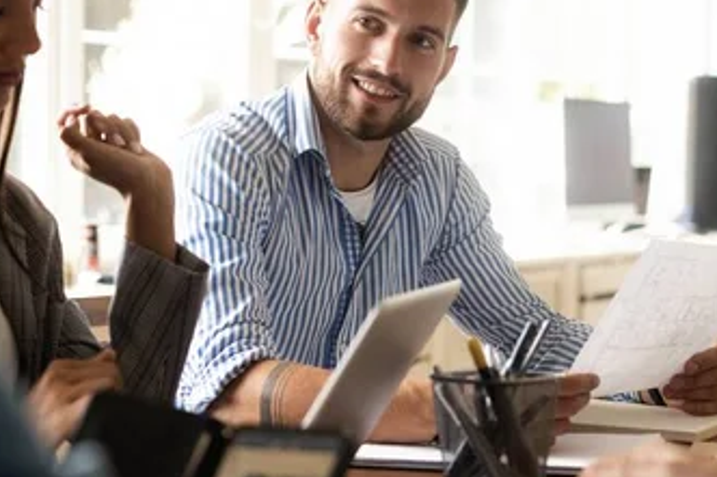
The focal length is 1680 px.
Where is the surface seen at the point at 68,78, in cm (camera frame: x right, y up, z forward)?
(-68, 37, 393)

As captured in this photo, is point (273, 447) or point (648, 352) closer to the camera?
point (273, 447)

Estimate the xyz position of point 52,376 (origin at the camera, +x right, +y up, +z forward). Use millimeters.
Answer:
(-292, -132, 1601)

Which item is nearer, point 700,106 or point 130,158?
point 130,158

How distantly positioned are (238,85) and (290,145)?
6.51ft

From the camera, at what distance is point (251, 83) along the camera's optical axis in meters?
4.43

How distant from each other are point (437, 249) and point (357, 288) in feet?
0.73

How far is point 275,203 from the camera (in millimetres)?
2409

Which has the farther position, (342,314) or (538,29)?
(538,29)

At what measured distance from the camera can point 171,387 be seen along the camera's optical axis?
2.02 meters

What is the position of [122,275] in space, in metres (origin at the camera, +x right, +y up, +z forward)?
(-0.28, -0.04, 2.02)

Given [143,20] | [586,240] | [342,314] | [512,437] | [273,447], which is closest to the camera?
[273,447]

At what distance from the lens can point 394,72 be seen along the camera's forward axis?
100 inches

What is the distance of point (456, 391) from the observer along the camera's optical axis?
1.55 m

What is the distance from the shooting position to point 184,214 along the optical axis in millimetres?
2339

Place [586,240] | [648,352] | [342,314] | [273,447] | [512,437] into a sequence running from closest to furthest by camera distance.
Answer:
[273,447]
[512,437]
[648,352]
[342,314]
[586,240]

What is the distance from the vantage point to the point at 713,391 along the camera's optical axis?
211 centimetres

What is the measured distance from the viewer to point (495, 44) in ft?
18.8

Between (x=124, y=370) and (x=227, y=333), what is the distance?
0.67ft

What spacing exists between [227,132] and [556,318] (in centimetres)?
58

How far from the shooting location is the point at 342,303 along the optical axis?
2.53m

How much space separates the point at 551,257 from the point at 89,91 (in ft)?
4.87

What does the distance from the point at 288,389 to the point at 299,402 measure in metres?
0.03
